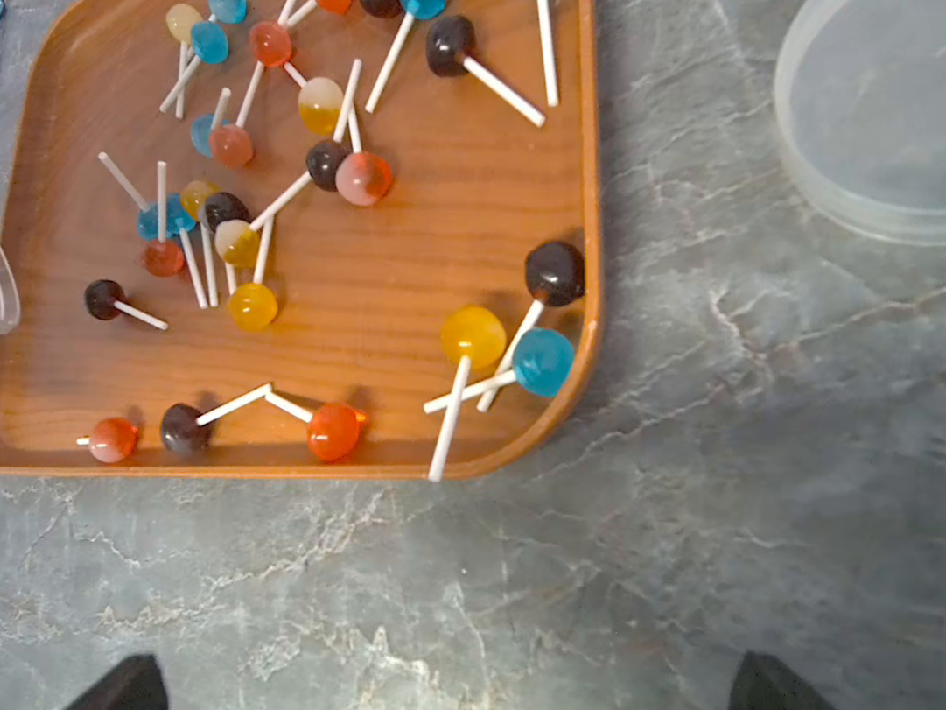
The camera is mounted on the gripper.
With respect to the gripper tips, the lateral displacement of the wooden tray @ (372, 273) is 2.2 centimeters to the left.
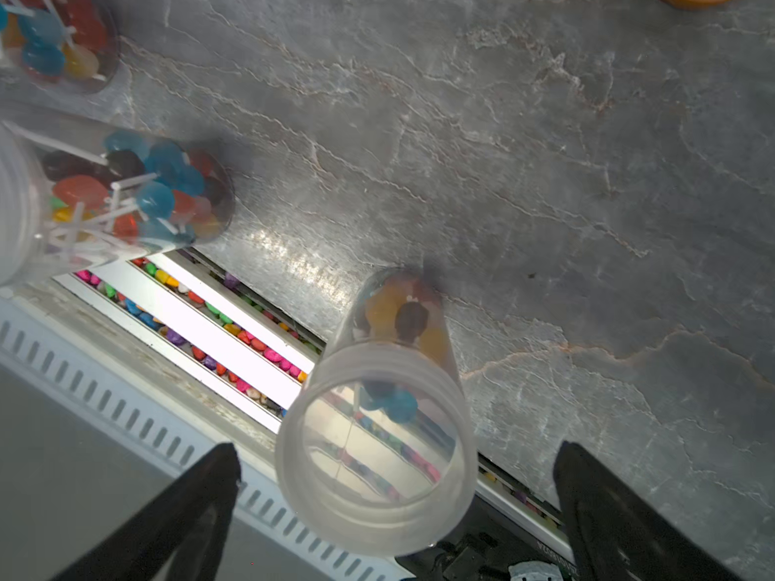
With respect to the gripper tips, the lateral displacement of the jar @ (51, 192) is 10.4 centimeters to the left.
